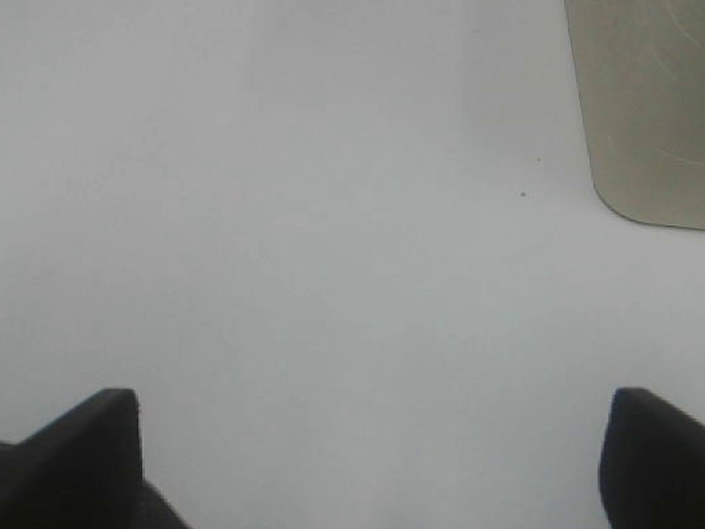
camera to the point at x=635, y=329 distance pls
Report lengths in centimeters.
38
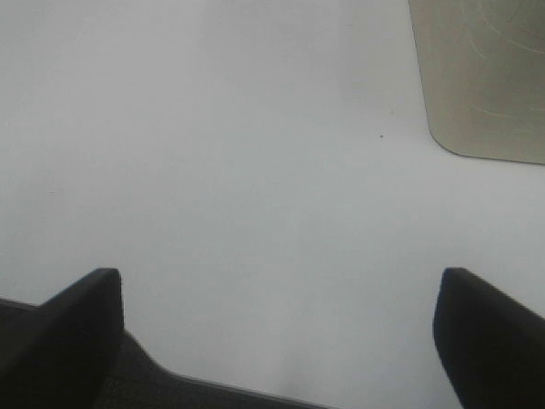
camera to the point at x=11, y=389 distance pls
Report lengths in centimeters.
7
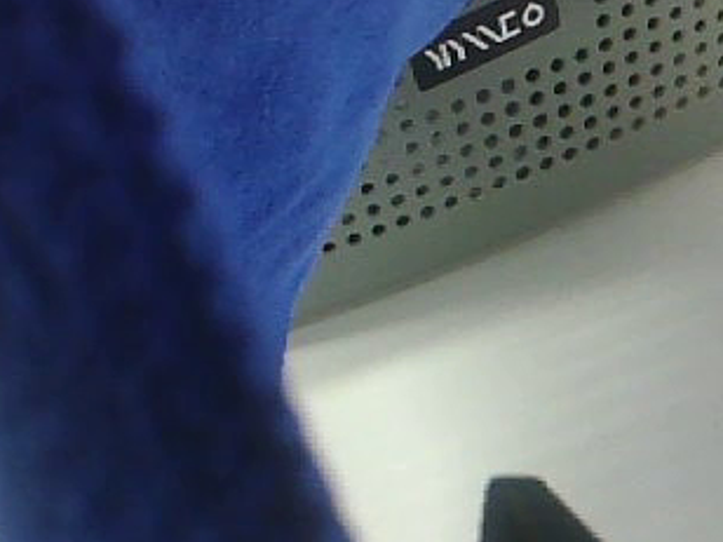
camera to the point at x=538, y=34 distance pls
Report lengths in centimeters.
42
